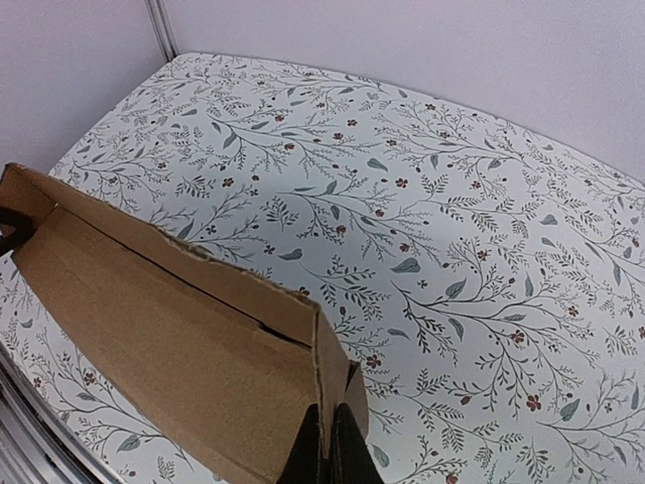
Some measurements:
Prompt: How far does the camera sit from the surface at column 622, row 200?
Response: approximately 42 centimetres

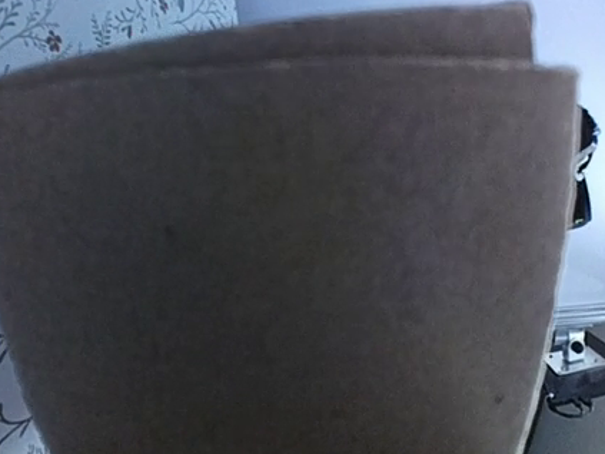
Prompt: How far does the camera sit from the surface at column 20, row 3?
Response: approximately 21 centimetres

